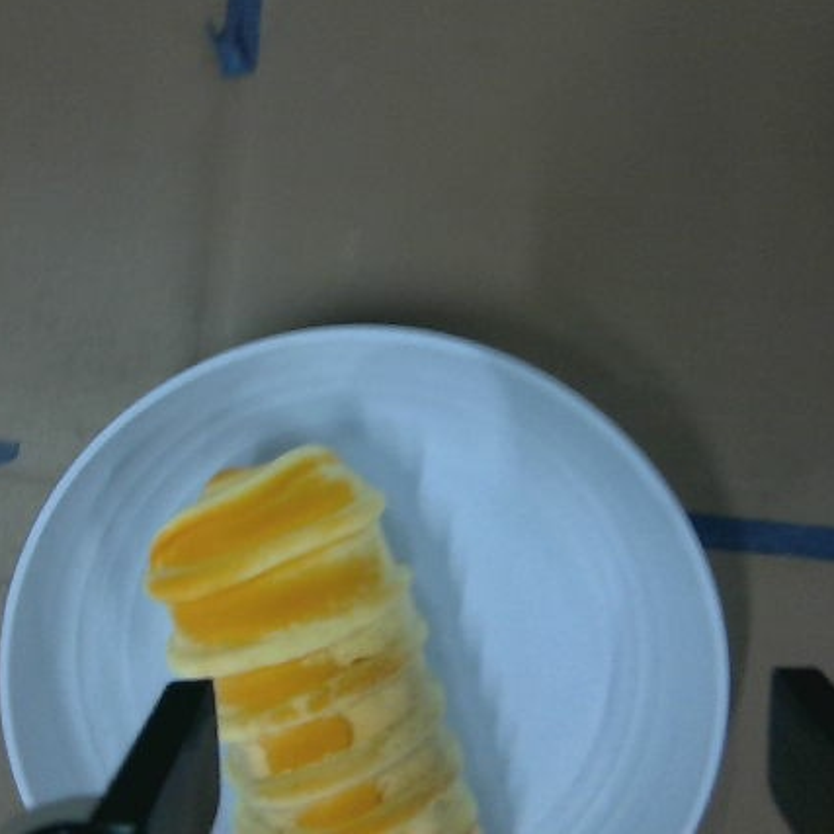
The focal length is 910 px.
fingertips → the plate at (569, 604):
11.0 centimeters
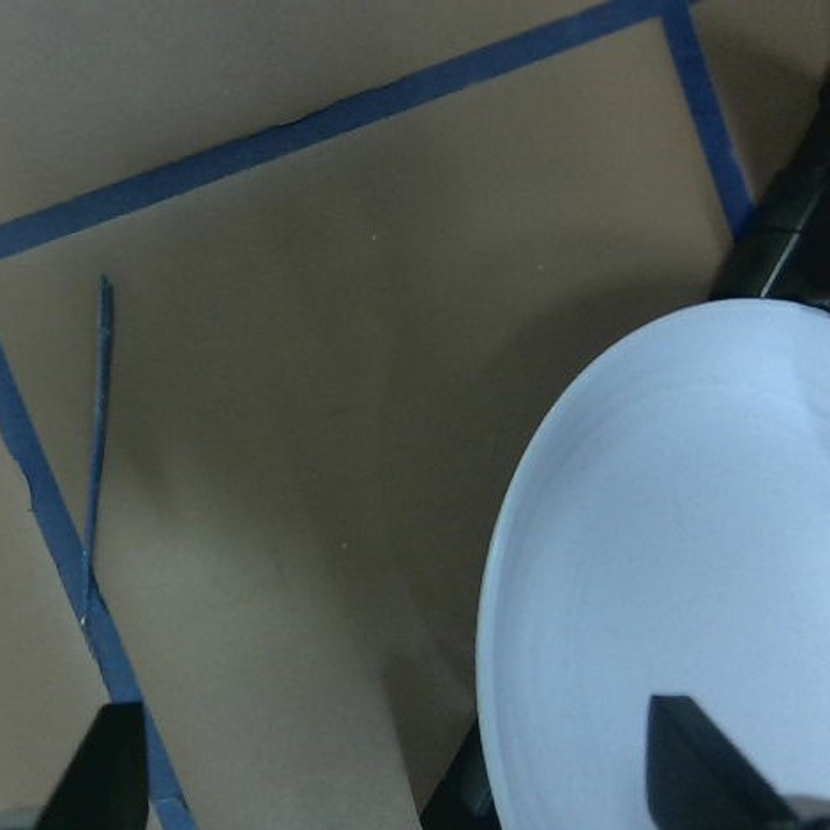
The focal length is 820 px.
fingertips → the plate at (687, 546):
13.1 centimeters
